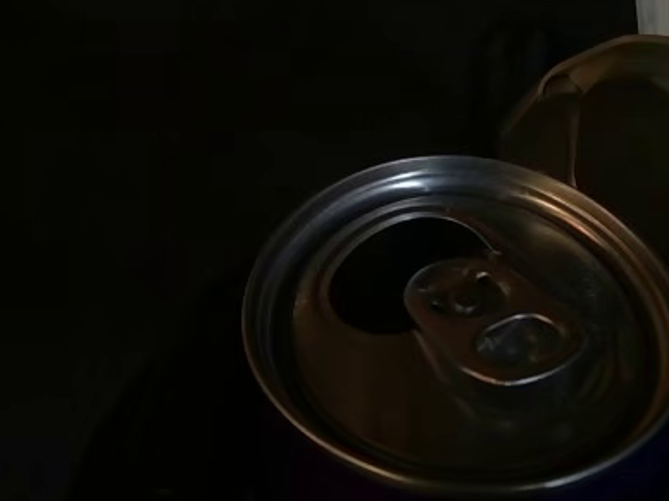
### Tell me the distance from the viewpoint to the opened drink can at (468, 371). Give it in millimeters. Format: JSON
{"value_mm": 73}

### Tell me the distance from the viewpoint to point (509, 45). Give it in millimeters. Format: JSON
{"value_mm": 503}

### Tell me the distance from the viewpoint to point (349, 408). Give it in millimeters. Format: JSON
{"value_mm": 73}

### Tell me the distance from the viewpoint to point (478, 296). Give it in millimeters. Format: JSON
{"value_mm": 81}

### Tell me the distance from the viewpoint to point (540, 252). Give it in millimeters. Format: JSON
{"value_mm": 87}

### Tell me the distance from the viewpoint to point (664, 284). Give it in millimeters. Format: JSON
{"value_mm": 80}

